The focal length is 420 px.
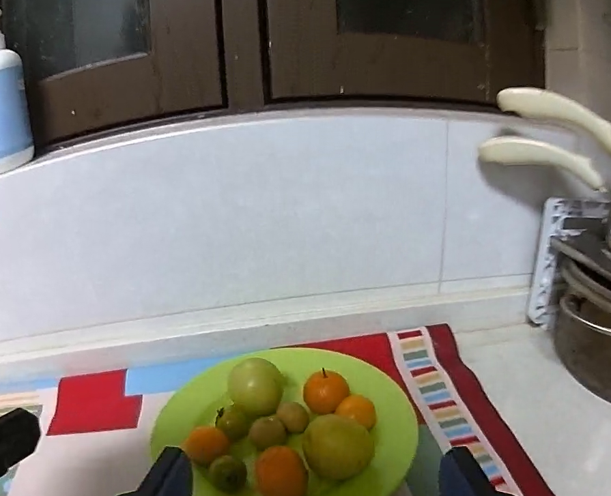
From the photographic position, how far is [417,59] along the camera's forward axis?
1.462 feet

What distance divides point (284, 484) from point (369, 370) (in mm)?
160

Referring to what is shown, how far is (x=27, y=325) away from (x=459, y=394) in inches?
18.71

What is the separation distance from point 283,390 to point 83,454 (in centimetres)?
20.3

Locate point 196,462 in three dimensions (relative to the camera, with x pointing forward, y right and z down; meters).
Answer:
(0.286, -0.086, 0.162)

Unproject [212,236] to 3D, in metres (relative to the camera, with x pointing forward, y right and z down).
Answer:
(0.411, -0.091, -0.013)

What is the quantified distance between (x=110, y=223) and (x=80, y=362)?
0.161 m

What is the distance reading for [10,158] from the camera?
1.177 ft

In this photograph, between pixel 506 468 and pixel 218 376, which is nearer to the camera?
pixel 506 468

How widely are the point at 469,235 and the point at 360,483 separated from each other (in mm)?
303

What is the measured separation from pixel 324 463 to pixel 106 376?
27.4 centimetres

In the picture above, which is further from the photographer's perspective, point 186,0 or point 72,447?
point 186,0

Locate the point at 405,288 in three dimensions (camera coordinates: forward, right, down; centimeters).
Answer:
(46.3, 11.3, 4.3)

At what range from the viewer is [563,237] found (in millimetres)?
412

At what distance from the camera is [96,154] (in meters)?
0.365

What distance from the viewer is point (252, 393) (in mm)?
335

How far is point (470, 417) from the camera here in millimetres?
333

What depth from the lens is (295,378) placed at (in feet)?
1.276

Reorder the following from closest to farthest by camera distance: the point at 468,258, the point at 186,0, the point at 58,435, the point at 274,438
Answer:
the point at 274,438 < the point at 58,435 < the point at 186,0 < the point at 468,258

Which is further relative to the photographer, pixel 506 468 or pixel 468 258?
pixel 468 258

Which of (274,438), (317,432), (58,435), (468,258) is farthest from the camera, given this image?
(468,258)

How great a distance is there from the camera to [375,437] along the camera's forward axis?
30.7cm

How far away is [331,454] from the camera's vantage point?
0.258 m
